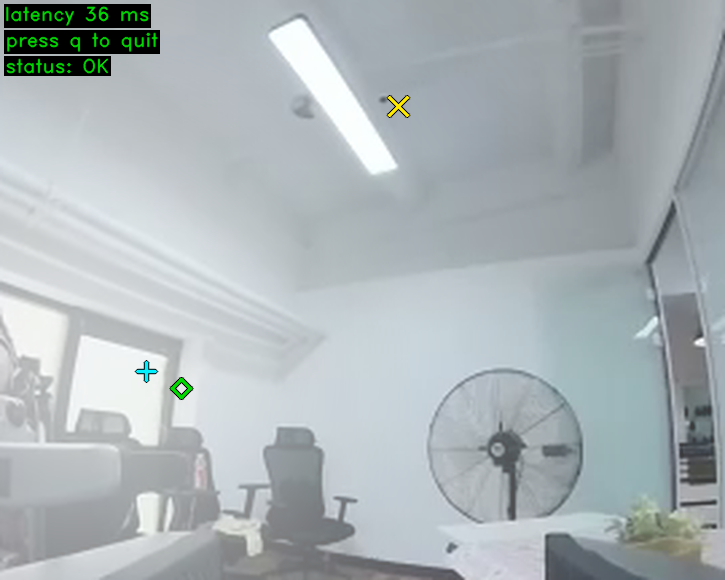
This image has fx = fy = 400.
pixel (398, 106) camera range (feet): 9.8
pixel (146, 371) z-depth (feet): 9.4
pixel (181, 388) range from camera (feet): 9.9
